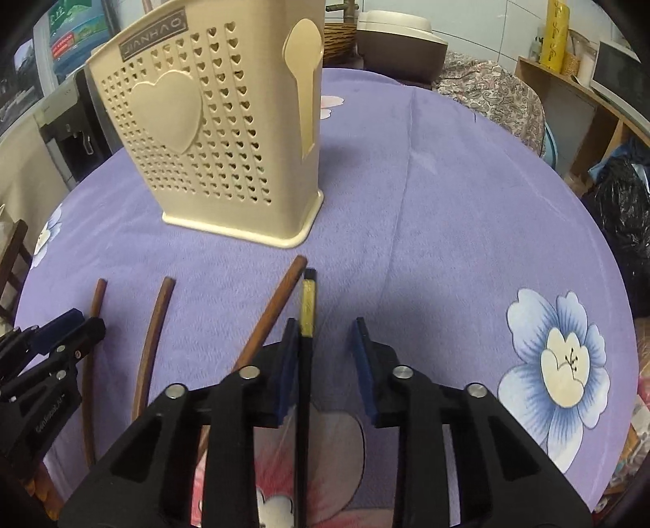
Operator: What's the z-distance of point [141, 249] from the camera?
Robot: roughly 6.4 inches
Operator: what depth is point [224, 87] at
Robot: roughly 3.1 inches
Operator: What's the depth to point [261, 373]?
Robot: roughly 3.0 inches
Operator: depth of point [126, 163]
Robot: roughly 9.9 inches
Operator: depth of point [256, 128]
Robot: roughly 3.7 inches
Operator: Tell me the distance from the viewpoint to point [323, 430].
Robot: roughly 3.8 inches
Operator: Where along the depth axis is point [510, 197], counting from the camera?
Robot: roughly 7.6 inches
